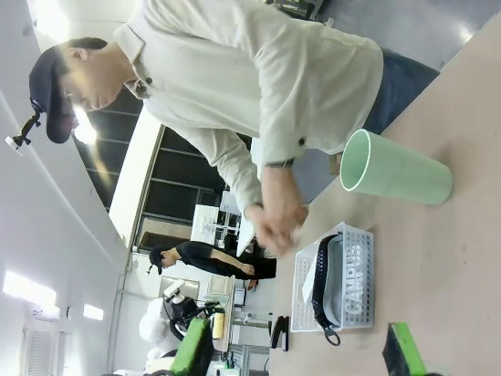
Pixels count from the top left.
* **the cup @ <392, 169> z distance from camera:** 41 cm
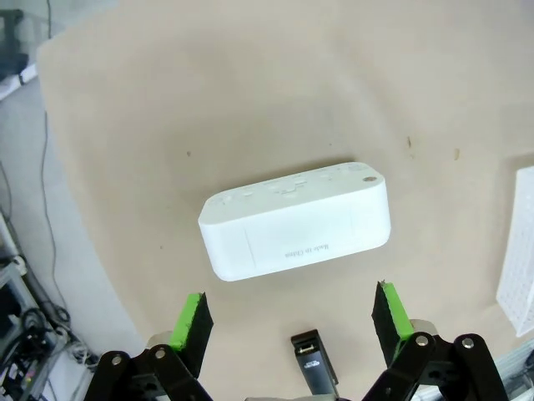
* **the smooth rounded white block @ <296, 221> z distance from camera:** 20 cm
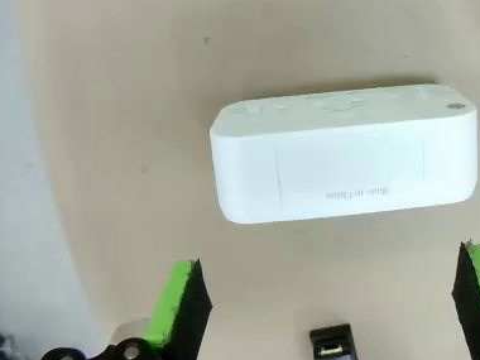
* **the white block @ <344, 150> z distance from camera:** 21 cm
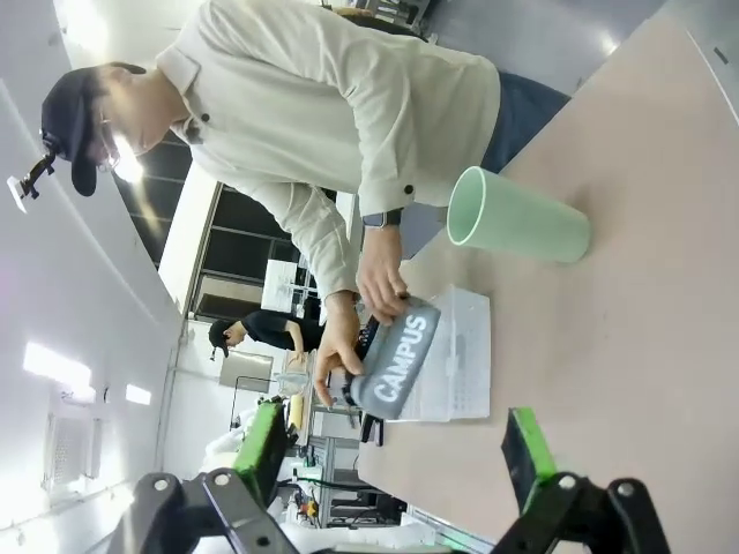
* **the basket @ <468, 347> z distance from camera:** 62 cm
